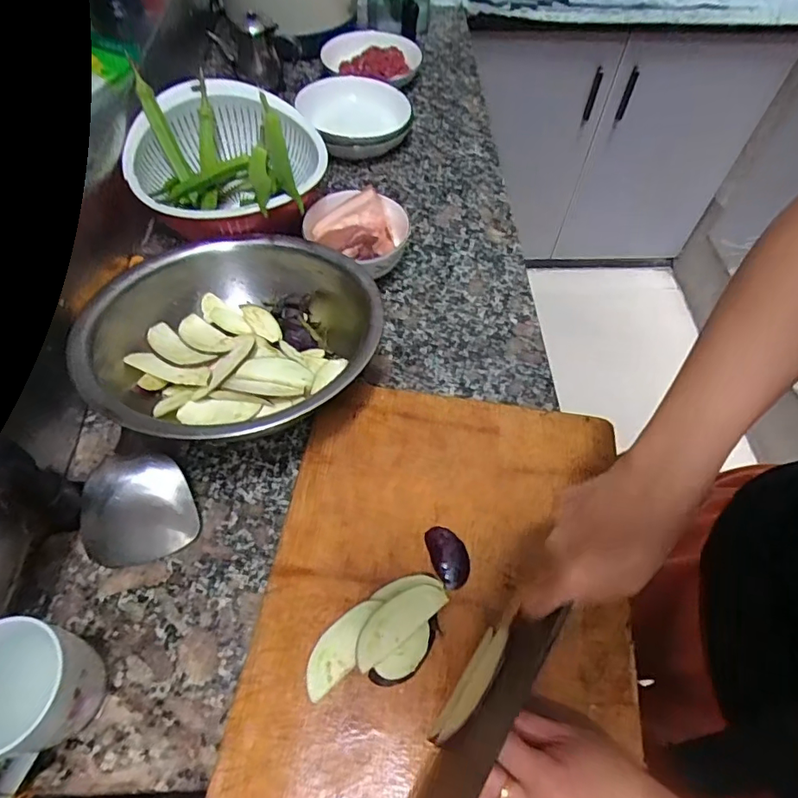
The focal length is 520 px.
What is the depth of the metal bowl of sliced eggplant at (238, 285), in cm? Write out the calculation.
Edges: (65, 360), (384, 319)
Actual size ≈ 32.5 cm
Size in pixels = √((384 - 65)² + (360 - 319)²) = 322 px
Distance from the camera = focal length × actual size / size in pixels = 520 × 32.5 / 322 = 52.5 cm
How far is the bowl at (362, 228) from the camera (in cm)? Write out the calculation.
Edges: (310, 207), (399, 260)
Actual size ≈ 12.8 cm
Size in pixels = √((399 - 310)² + (260 - 207)²) = 104 px
Distance from the camera = focal length × actual size / size in pixels = 520 × 12.8 / 104 = 64.0 cm
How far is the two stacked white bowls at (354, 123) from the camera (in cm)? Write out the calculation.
Edges: (295, 107), (412, 107)
Actual size ≈ 18.1 cm
Size in pixels = 412 - 295 = 117 px
Distance from the camera = focal length × actual size / size in pixels = 520 × 18.1 / 117 = 80.4 cm
